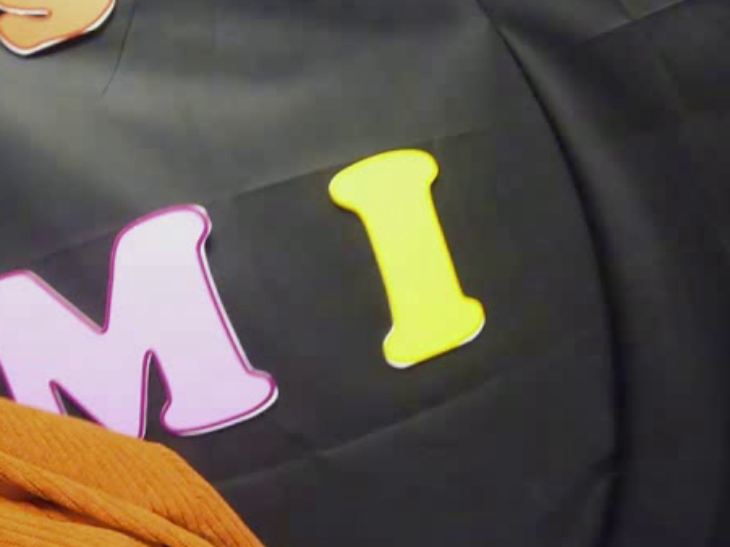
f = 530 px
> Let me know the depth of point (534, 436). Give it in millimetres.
713 millimetres
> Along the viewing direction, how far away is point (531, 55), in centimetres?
80 centimetres
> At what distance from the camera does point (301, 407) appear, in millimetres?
602 millimetres
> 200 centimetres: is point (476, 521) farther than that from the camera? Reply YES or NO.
NO
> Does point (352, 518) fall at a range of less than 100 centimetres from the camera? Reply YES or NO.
YES
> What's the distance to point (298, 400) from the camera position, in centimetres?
60 centimetres
